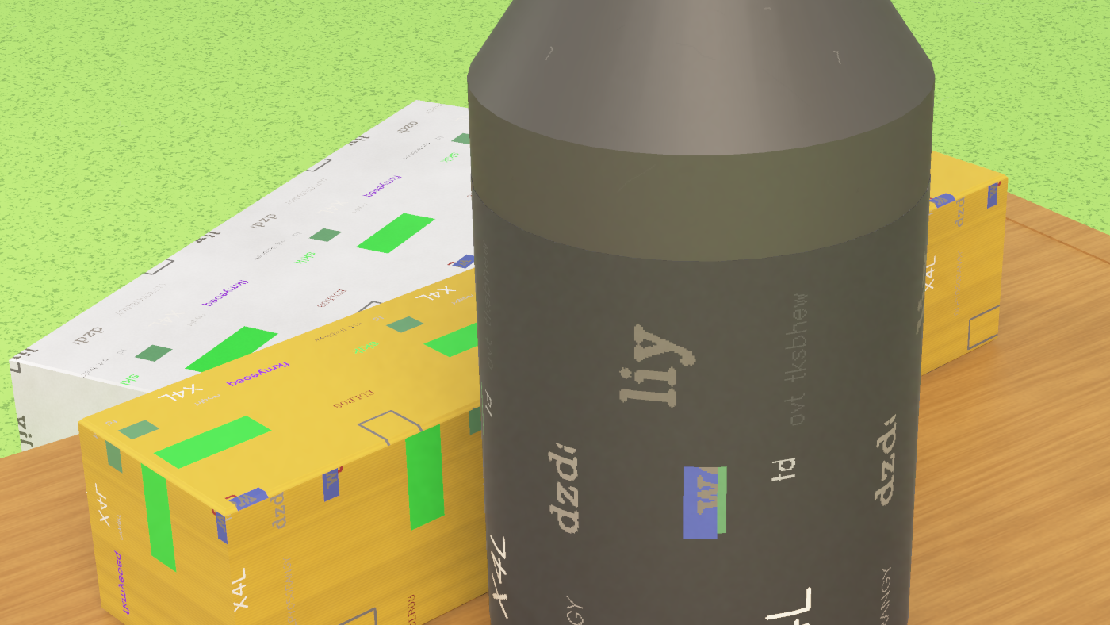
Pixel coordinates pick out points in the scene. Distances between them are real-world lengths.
Between the point at 568,570 and the point at 319,539, the distance is 5 cm.
The depth of the point at 309,222 is 91 cm.
The depth of the point at 944,346 is 47 cm.
The point at 319,539 sits 36 cm from the camera.
The point at 841,463 and the point at 750,319 are 3 cm apart.
The distance of the point at 309,222 from the point at 944,346 is about 48 cm.
The camera's distance to the point at 750,319 comes out to 31 cm.
